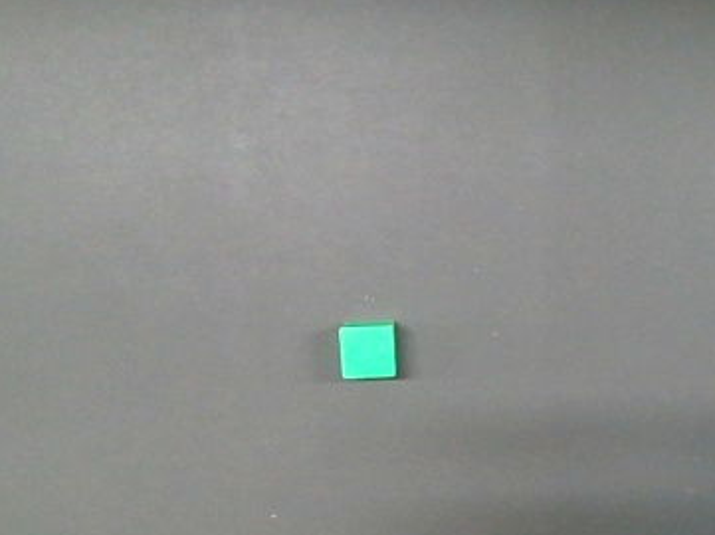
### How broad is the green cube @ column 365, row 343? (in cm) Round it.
4 centimetres or so.

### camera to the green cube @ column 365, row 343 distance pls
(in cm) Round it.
Roughly 52 centimetres from the viewpoint.

